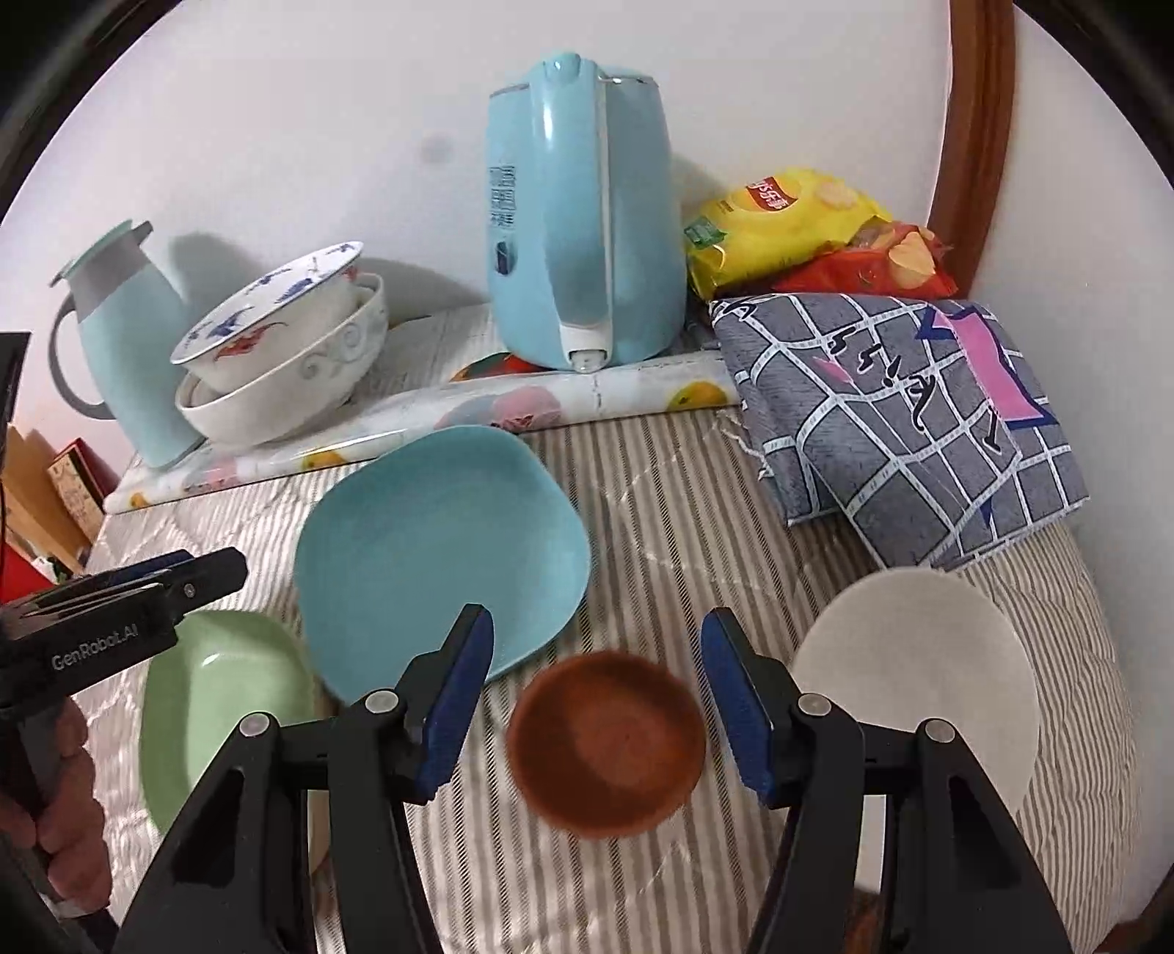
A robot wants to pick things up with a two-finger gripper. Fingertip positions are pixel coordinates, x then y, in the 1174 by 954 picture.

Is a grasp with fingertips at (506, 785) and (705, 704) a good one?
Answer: Yes

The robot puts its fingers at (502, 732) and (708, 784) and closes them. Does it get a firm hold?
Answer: Yes

